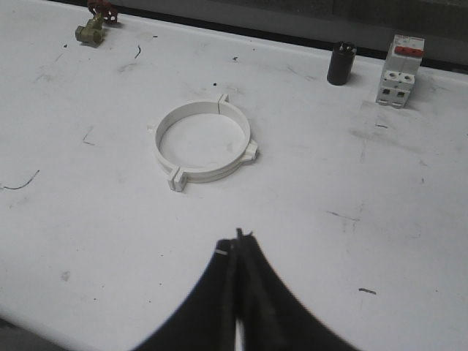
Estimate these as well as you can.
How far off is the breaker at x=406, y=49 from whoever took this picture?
42.9 centimetres
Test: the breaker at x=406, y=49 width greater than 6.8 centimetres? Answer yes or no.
no
